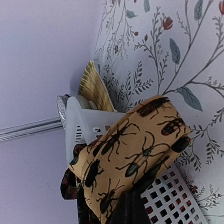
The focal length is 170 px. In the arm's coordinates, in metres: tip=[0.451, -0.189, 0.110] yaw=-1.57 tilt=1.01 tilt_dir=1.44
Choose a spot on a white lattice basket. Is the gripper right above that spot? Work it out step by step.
White lattice basket: pixel (176, 204)
Where the gripper would land: (221, 146)
Offset right in the image ≈ -0.012 m
Offset up in the image ≈ -0.064 m
Image right, in the arm's axes = (cos(yaw), sin(yaw)) = (cos(-1.57), sin(-1.57)) = (0.001, -1.000)
Image up, in the arm's axes = (-sin(yaw), cos(yaw)) = (1.000, 0.001)
Move = offset right * image right + offset up * image up = -0.012 * (0.001, -1.000) + (-0.064) * (1.000, 0.001) = (-0.064, 0.012) m
Target = tip + move = (0.451, -0.189) + (-0.064, 0.012) = (0.387, -0.177) m
Length of the move = sqrt((-0.064)^2 + 0.012^2) = 0.065 m
Lined up (within 0.02 m)? 0.065 >= 0.02, so no
